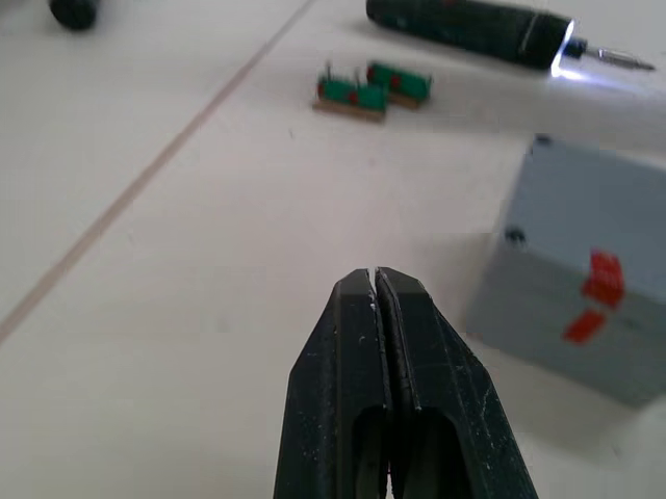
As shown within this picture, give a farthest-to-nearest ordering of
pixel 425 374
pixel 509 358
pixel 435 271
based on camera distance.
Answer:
pixel 435 271 → pixel 509 358 → pixel 425 374

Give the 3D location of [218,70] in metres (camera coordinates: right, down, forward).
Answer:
(-0.087, -0.134, 0.309)

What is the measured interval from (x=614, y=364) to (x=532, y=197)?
0.067 meters

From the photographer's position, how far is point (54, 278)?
184 millimetres

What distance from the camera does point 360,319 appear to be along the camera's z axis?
73 mm

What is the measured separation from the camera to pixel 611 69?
33.6cm

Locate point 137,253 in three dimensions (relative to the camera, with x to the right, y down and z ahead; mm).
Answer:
(-93, 3, 194)

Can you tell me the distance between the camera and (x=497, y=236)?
138mm

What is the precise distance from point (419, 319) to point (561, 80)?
33.3 cm

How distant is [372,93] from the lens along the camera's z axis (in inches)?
10.91

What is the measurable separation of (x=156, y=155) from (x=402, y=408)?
22.7 cm

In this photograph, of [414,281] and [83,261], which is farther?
[83,261]

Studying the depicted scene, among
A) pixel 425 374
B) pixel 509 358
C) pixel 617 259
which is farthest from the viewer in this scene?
pixel 509 358

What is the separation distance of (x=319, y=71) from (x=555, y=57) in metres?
0.188

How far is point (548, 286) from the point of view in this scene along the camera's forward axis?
0.134m

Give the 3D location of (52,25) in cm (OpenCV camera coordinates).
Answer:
(-24.1, -19.0, 34.8)

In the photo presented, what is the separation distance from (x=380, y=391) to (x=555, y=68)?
14.48 inches

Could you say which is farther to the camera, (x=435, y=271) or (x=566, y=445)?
(x=435, y=271)

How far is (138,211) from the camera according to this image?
211 mm

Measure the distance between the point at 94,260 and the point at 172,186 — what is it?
57 mm

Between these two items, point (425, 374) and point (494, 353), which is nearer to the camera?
point (425, 374)

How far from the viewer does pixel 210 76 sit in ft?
0.993

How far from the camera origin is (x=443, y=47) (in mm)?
352
